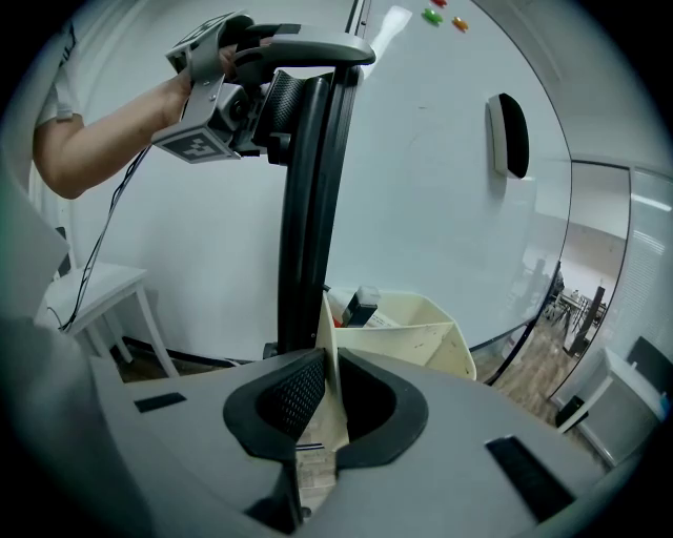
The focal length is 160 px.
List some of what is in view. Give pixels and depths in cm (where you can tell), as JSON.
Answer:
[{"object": "small white table", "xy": [95, 288]}, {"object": "black post", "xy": [311, 210], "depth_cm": 11.3}]

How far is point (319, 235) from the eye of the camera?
4.60 inches

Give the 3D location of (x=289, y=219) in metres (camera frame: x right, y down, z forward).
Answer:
(-0.034, -0.037, 0.113)

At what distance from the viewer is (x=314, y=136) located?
102mm

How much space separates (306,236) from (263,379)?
95mm

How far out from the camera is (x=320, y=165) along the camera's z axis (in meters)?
0.106

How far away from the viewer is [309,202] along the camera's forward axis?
0.368 feet

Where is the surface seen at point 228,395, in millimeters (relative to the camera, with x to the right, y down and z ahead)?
(-43, 51, 46)

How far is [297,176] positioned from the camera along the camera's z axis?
107mm

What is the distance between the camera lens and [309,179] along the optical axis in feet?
0.355

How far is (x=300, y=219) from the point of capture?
0.113m

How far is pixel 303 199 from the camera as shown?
0.111 metres
